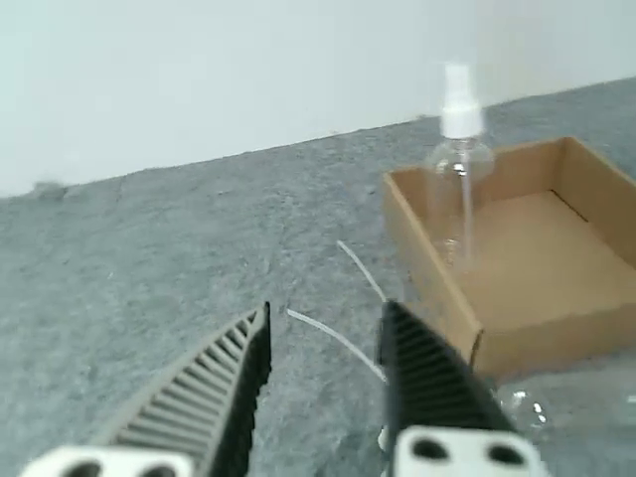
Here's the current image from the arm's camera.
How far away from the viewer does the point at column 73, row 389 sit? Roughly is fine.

Approximately 0.36 meters.

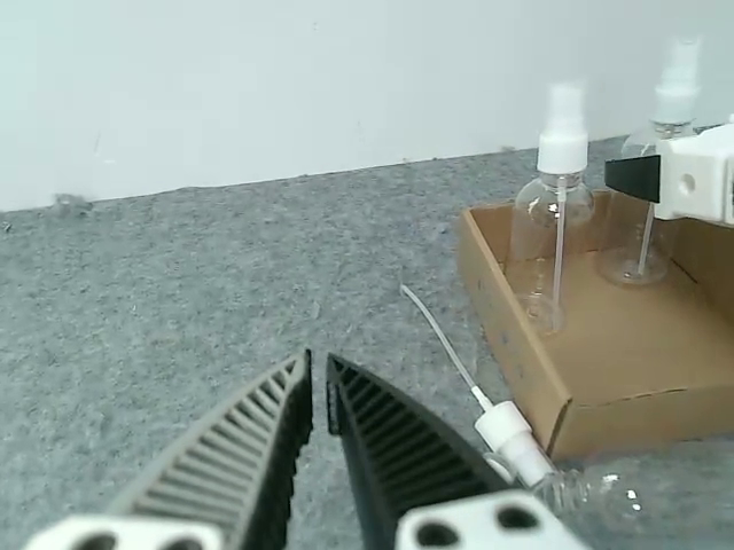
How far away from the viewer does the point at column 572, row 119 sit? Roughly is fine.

Approximately 0.30 meters.

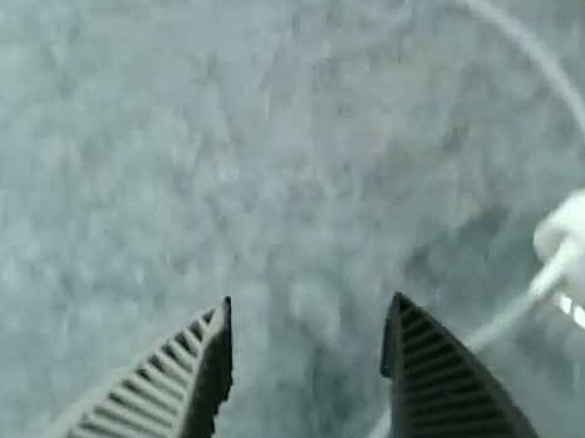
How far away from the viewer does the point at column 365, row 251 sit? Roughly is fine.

Approximately 0.17 meters.

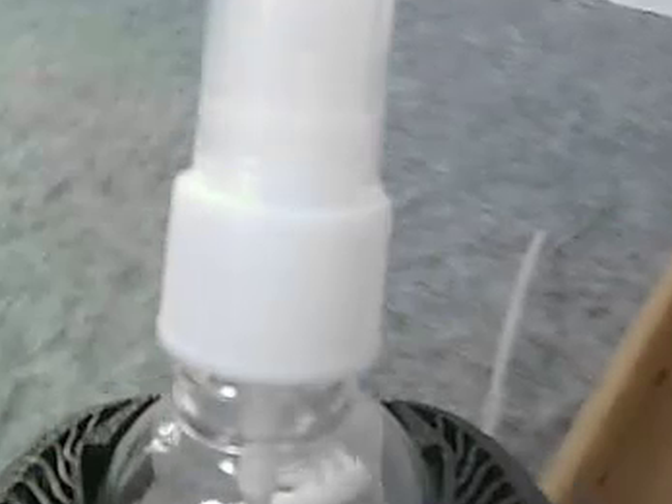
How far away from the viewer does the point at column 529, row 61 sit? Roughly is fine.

Approximately 0.48 meters.

